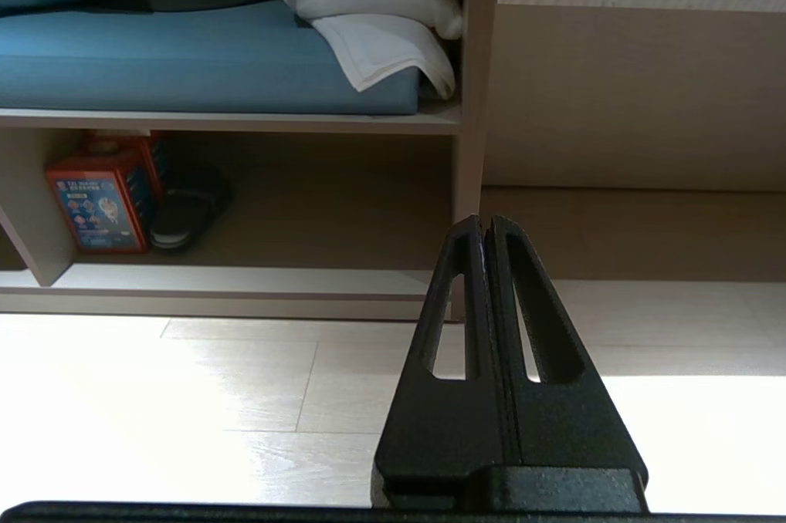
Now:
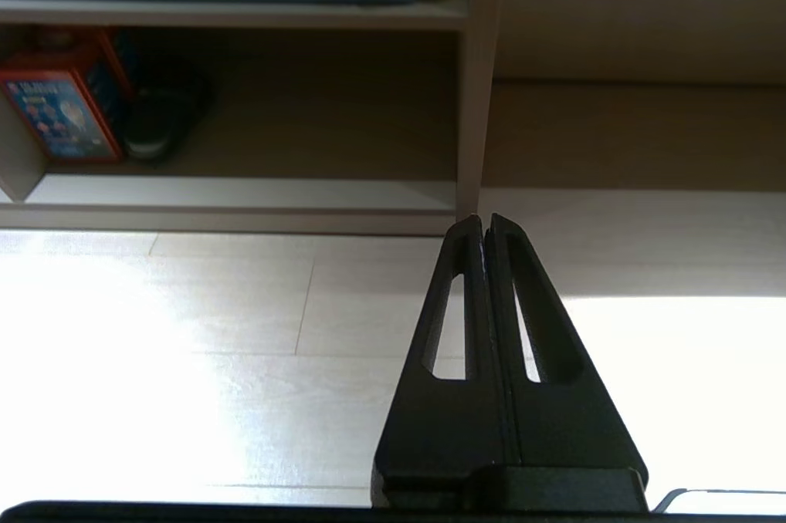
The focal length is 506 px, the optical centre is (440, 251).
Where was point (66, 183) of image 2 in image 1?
[92, 270]
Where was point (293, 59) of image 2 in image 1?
[306, 167]
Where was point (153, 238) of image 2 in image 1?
[166, 322]
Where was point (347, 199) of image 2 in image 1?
[351, 285]
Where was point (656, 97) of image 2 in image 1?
[632, 200]
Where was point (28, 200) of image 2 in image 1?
[54, 285]
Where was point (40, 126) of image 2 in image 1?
[77, 219]
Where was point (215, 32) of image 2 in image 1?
[239, 144]
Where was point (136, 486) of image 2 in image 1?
out of view
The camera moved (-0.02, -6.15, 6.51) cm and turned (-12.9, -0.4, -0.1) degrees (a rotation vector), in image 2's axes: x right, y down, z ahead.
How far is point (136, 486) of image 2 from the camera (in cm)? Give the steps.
Match in image 1: out of view, so can't triangulate
Depth by eye ≈ 67.9 cm
